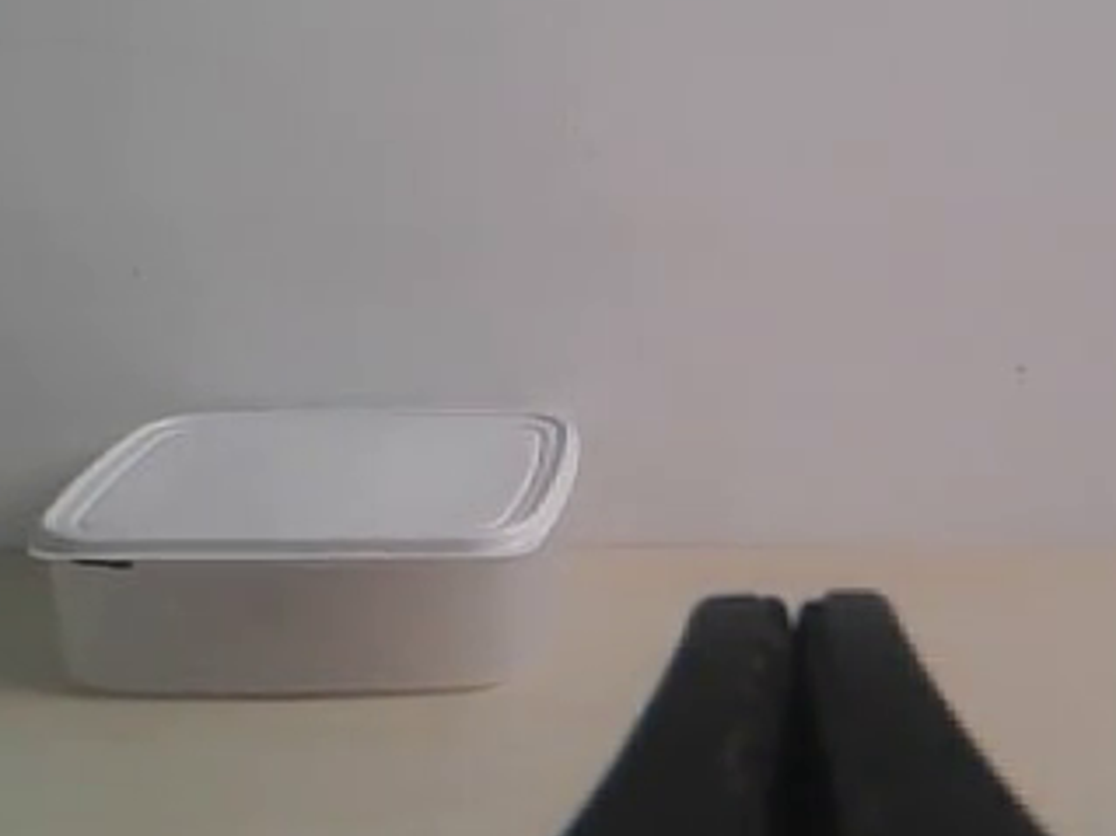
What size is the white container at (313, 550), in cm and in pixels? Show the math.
Actual size ≈ 16.7 cm
Edge pixels: (33, 552), (551, 552)
Size in pixels = 551 − 33 = 518 px
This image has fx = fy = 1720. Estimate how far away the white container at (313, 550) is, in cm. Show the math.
Depth = focal length × actual size ÷ size in pixels = 1720 × 16.7 ÷ 518 = 55.5 cm
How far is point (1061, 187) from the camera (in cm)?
65.5
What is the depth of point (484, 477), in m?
0.621
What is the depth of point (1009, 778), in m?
0.533
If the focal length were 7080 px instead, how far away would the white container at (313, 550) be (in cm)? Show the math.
Depth = focal length × actual size ÷ size in pixels = 7080 × 16.7 ÷ 518 = 228.3 cm
